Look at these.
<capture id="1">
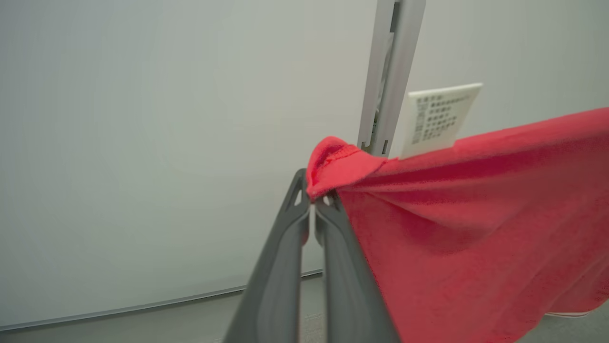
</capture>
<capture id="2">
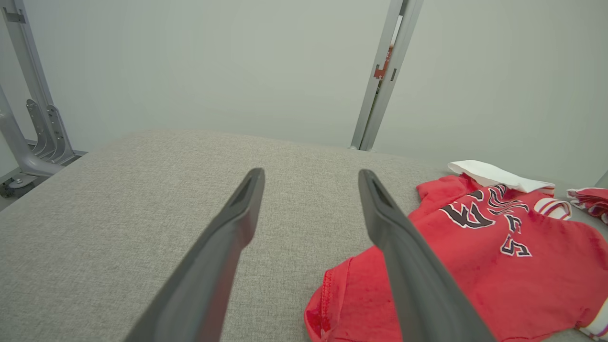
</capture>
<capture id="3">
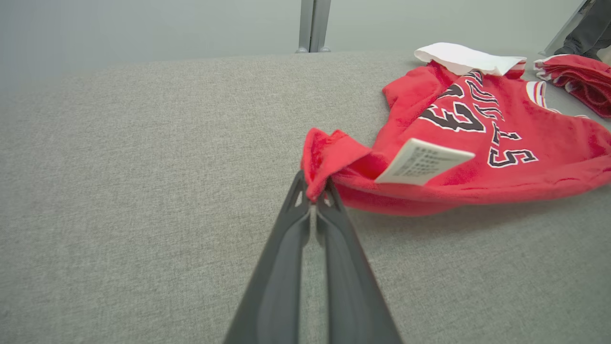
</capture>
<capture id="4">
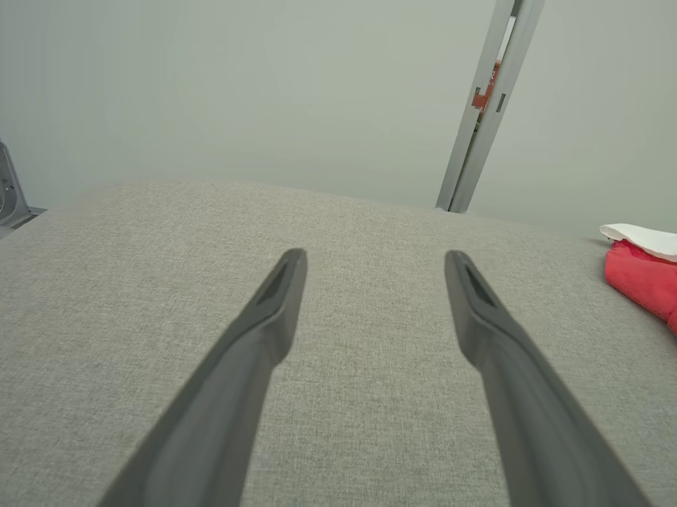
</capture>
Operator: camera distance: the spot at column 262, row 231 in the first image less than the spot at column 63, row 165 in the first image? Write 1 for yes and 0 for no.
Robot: 0
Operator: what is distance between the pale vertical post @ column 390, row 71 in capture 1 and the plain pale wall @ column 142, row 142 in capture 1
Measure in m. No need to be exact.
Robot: 0.44
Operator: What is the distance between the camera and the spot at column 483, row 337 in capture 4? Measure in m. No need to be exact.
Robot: 0.08
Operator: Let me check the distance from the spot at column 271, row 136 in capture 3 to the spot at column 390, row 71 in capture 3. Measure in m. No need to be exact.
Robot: 0.22
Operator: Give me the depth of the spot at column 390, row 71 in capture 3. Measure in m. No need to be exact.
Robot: 0.34
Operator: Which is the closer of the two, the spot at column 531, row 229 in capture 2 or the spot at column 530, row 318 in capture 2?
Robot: spot at column 530, row 318 in capture 2
